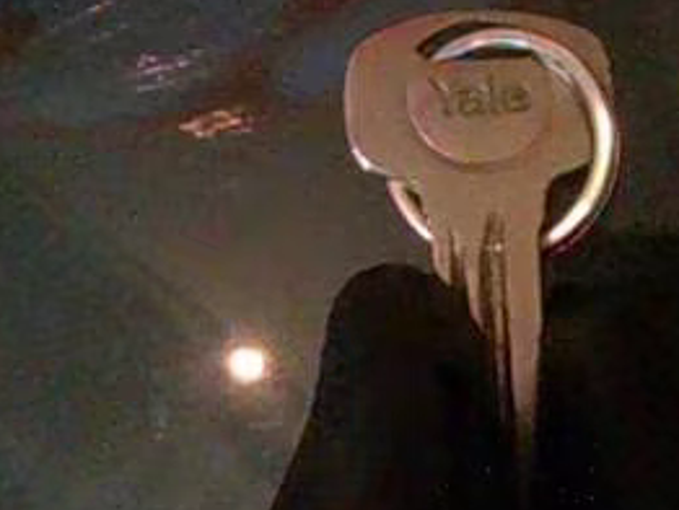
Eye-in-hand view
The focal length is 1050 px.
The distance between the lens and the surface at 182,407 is 119 mm.
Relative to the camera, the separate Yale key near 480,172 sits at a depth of 100 mm.
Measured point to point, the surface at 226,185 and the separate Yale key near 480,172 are 29 mm apart.
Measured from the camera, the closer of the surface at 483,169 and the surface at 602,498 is the surface at 602,498.
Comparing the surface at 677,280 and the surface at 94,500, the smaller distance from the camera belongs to the surface at 677,280.
